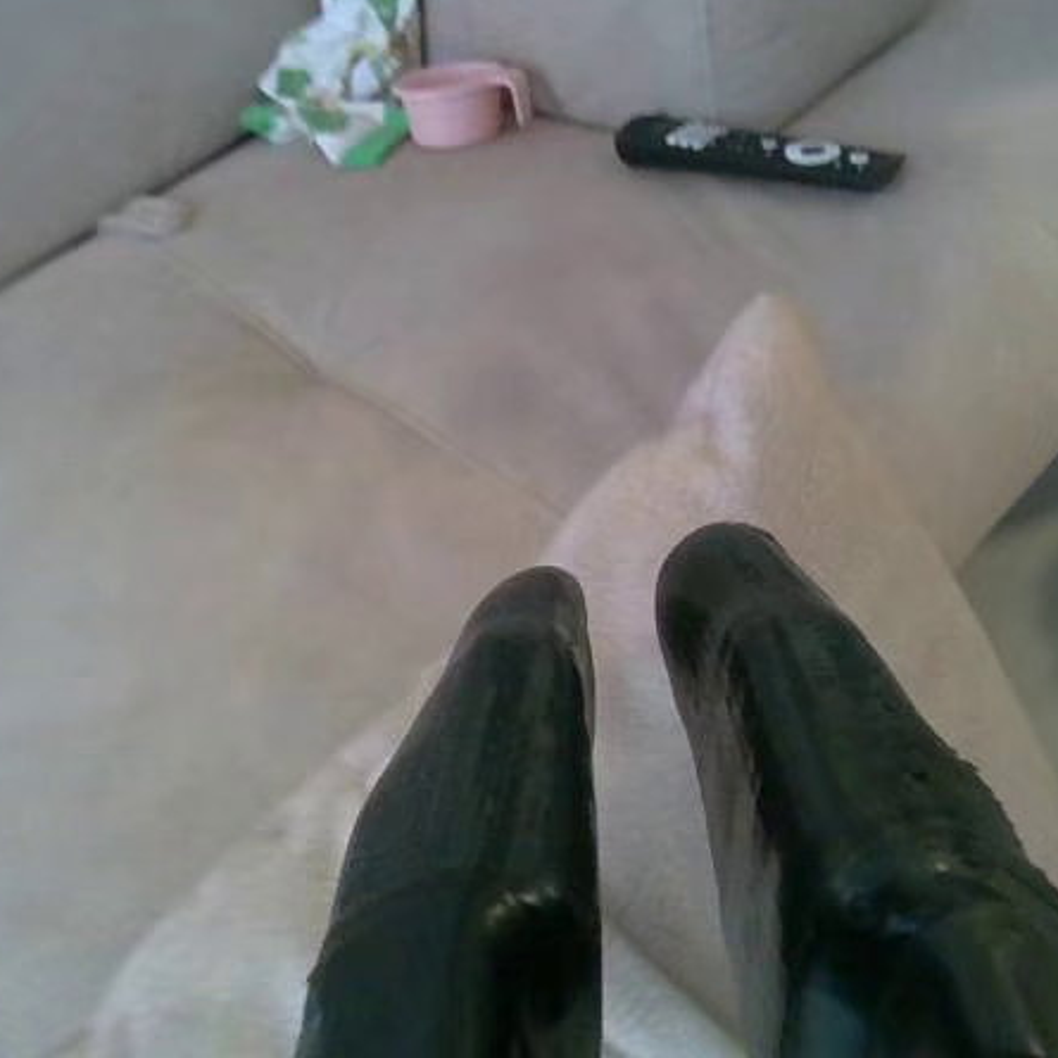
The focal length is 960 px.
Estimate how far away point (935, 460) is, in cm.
42.7
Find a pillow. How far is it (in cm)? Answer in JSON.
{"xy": [764, 450], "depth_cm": 20.9}
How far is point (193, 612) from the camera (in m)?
0.438
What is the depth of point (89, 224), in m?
0.768
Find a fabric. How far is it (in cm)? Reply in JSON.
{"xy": [721, 17], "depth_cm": 54.2}
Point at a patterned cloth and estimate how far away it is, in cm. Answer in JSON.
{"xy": [326, 84], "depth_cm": 75.9}
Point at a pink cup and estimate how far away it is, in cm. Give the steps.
Location: (452, 101)
Edges: (407, 111), (528, 96)
Apparent size = √((528 - 407)² + (111 - 96)²) = 122 px
Actual size ≈ 8.4 cm
Distance from the camera = focal length × actual size / apparent size = 960 × 8.4 / 122 = 66.1 cm
